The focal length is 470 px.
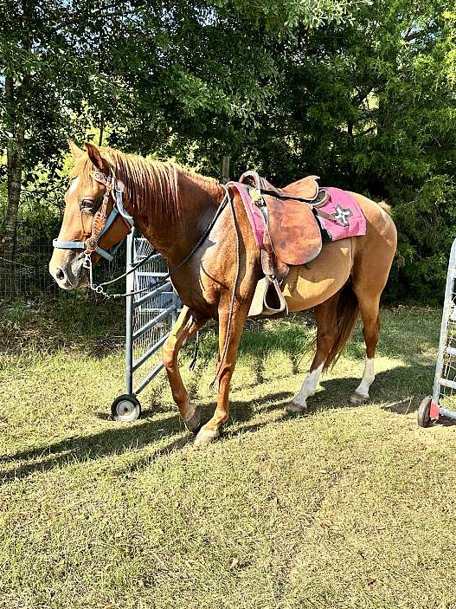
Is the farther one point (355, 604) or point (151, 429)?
point (151, 429)

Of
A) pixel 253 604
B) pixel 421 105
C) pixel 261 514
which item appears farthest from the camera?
pixel 421 105

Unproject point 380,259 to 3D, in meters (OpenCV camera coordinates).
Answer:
(1.35, -0.40, 4.21)

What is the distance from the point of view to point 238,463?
3.16 m

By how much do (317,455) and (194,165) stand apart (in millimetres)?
5104

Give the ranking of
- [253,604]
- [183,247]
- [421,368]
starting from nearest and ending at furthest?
1. [253,604]
2. [183,247]
3. [421,368]

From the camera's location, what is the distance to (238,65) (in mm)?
5293

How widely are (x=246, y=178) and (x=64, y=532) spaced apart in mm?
2614

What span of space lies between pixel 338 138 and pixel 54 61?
174 inches

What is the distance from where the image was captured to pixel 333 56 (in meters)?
6.82

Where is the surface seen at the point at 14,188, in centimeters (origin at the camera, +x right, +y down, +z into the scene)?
(-255, -138, 568)

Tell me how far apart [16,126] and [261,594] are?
479cm

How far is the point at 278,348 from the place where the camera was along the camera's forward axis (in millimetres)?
5601

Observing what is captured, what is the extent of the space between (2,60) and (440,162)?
6.43 m

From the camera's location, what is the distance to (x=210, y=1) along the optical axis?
459 centimetres

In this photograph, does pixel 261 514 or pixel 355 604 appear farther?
pixel 261 514

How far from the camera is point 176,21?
17.7 feet

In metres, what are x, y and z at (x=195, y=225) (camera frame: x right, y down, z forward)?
(-0.22, -0.53, 3.21)

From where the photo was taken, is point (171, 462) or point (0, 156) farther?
point (0, 156)

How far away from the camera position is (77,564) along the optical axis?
2.24 metres

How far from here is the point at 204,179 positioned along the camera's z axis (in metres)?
3.34

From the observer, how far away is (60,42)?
4605 mm

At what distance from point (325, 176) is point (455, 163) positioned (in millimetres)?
2098
